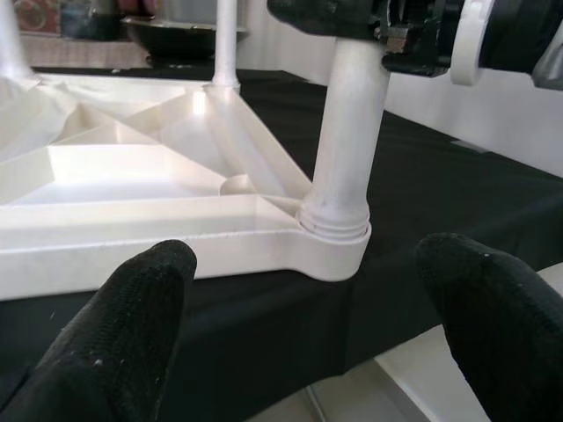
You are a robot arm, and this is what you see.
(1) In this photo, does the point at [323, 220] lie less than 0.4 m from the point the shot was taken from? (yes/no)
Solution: Yes.
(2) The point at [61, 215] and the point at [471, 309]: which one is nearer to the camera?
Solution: The point at [471, 309].
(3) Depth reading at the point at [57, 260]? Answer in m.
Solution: 0.211 m.
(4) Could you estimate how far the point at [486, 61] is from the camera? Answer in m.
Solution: 0.175 m.
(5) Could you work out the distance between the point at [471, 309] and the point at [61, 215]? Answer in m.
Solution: 0.248 m.
